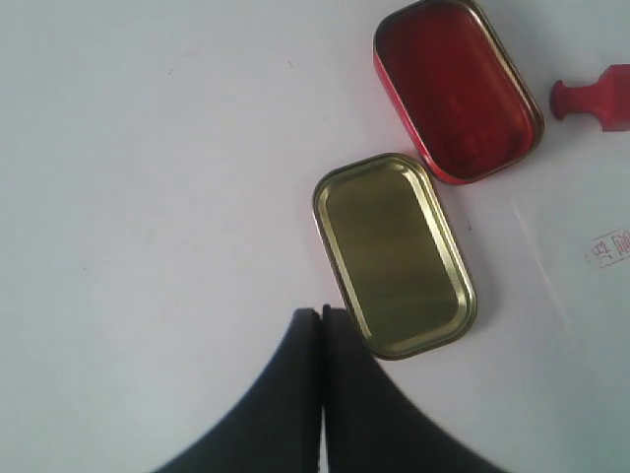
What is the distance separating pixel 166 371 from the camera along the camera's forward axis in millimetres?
326

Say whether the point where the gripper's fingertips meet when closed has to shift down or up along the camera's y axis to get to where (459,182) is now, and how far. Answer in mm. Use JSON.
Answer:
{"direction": "up", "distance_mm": 54}

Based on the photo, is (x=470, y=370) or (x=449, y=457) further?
(x=470, y=370)

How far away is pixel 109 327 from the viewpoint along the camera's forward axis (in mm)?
332

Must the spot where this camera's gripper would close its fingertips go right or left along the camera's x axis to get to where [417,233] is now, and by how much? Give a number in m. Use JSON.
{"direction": "right", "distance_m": 0.072}

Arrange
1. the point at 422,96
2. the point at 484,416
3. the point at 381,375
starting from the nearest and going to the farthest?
the point at 381,375, the point at 484,416, the point at 422,96

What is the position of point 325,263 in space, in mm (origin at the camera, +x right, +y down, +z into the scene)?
(9, 34, 340)

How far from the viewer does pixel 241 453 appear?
62 mm

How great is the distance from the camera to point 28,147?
1.183 feet

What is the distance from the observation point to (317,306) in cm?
33.3

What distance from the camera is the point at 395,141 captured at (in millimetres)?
357

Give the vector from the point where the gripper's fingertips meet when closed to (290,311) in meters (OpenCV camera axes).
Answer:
(-0.017, 0.035, 0.214)

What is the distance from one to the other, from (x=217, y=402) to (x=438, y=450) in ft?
0.940

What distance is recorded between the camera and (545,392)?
0.318 meters

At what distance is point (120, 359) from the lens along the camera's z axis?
32.8 cm

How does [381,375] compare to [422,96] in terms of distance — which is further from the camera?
[422,96]

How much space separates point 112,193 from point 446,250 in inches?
9.49

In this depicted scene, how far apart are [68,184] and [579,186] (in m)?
0.365

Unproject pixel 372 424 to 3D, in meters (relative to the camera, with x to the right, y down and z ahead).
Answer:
(0.009, 0.030, 0.070)

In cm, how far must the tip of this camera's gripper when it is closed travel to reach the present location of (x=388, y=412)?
4.7

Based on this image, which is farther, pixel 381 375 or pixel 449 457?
pixel 381 375

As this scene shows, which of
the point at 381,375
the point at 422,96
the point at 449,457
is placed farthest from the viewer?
the point at 422,96

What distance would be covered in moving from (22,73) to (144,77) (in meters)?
0.093

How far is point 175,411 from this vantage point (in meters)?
0.321

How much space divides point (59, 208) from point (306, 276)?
184 millimetres

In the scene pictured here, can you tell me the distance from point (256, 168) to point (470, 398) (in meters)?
0.214

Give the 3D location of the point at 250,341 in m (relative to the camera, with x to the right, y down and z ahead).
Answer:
(-0.043, 0.086, 0.330)
